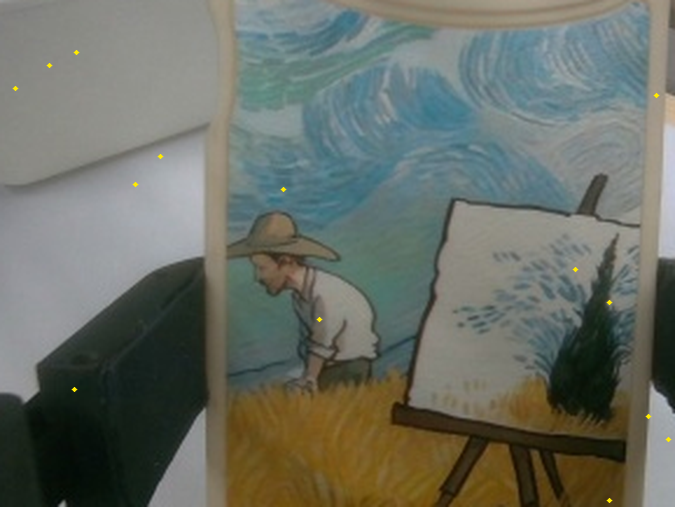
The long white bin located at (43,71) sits 10.0 inches from the camera.
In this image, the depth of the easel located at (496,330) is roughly 2.9 inches.
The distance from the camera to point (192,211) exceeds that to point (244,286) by 7.8 inches.
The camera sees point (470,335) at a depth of 2.9 inches.
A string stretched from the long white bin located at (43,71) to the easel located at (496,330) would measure 10.3 inches.
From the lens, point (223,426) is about 3.2 inches away.
